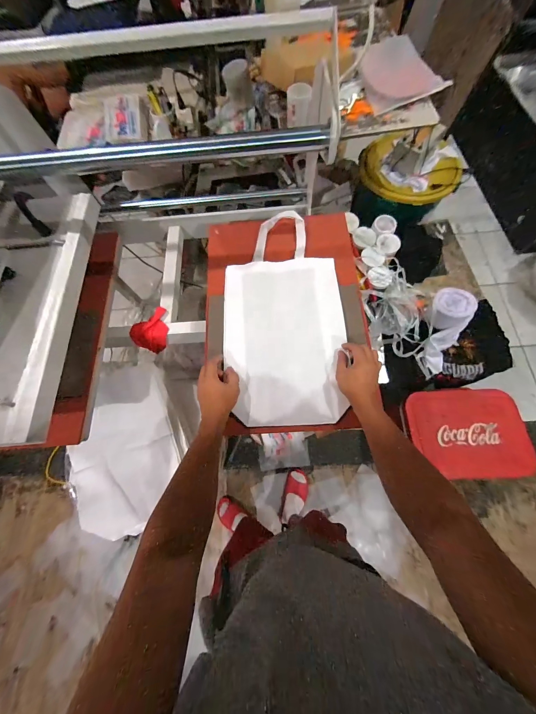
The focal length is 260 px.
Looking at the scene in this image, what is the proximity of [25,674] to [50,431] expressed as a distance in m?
1.64

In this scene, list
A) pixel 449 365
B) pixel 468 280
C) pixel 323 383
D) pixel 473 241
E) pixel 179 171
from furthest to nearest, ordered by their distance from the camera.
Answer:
pixel 473 241 → pixel 179 171 → pixel 468 280 → pixel 449 365 → pixel 323 383

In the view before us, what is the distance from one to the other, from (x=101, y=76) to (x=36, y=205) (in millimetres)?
905

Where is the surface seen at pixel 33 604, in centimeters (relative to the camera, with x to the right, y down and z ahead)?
(-115.2, 121.5, 129.0)

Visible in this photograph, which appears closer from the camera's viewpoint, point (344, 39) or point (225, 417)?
point (225, 417)

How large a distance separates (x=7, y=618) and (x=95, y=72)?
8.360ft

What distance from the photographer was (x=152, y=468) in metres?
0.78

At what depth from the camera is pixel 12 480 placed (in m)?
1.45

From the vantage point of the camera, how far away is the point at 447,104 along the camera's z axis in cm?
157.5

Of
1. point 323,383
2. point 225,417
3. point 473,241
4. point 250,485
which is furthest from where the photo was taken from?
point 473,241

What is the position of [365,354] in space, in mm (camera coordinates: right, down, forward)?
(208, -6, 542)

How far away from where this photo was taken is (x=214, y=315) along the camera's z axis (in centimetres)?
65.9

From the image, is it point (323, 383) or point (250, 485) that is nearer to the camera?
point (323, 383)

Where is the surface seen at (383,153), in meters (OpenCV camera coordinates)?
(0.541, -0.956, 1.173)

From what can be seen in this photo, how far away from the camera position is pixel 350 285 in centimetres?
64.1

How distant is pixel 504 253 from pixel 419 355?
1206mm

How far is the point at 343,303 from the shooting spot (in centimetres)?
63.2

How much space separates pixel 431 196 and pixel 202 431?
1381mm

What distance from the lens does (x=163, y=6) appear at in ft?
3.27

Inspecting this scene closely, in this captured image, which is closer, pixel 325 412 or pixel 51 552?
pixel 325 412

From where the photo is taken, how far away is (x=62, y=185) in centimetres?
74.6

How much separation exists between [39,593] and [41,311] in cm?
162.8

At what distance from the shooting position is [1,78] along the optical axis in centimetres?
149.8
